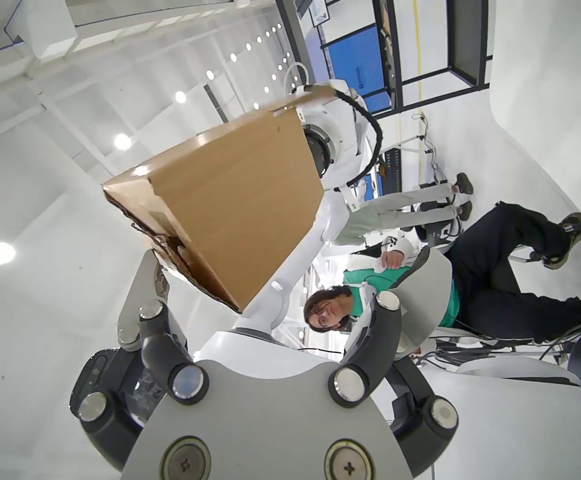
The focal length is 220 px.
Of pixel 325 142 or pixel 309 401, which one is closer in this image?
pixel 309 401

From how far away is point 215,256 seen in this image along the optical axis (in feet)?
0.363

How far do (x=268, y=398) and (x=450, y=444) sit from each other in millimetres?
313

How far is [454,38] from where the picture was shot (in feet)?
3.041

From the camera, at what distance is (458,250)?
0.913 metres

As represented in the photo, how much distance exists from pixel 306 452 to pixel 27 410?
15.089 feet

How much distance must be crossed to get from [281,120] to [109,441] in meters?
0.155

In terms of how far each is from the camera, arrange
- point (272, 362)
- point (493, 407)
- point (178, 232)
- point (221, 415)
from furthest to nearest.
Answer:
point (272, 362) > point (493, 407) > point (178, 232) > point (221, 415)

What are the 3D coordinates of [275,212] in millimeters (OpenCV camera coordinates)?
(2, -16, 133)

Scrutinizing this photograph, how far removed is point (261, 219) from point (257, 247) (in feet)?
0.054

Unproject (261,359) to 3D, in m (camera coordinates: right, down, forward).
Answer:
(-0.016, 0.209, 0.381)

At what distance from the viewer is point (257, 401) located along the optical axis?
5.7 centimetres

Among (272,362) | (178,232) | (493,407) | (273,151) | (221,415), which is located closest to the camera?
(221,415)

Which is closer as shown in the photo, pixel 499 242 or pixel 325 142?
pixel 325 142

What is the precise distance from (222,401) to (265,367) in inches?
14.01

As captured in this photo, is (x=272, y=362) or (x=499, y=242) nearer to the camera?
(x=272, y=362)

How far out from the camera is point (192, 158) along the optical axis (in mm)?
99

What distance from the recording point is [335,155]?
24.5 centimetres

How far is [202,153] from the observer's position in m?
0.101

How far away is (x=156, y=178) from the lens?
0.302 feet

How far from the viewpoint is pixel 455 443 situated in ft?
0.691

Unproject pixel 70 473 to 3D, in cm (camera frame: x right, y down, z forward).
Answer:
(-263.5, 313.8, 264.2)

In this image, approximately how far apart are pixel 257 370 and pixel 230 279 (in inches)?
12.32
